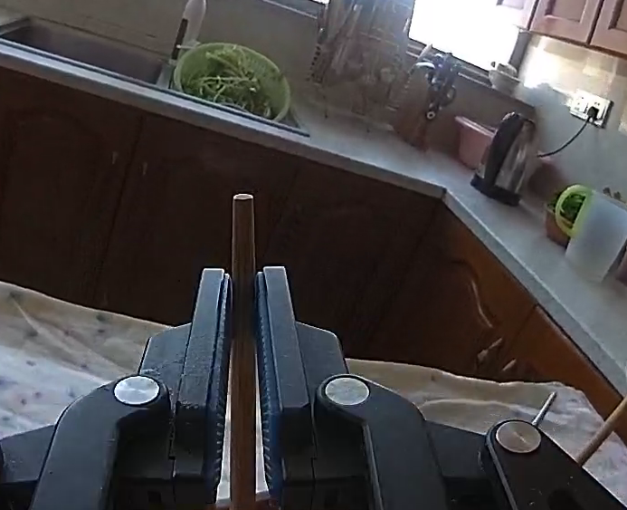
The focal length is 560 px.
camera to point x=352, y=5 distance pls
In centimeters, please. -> 141.7
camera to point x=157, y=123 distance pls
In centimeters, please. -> 109.9
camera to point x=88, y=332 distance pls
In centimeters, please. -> 45.7
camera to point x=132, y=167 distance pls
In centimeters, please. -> 113.4
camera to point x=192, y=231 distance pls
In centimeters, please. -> 123.4
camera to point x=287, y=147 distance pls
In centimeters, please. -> 118.1
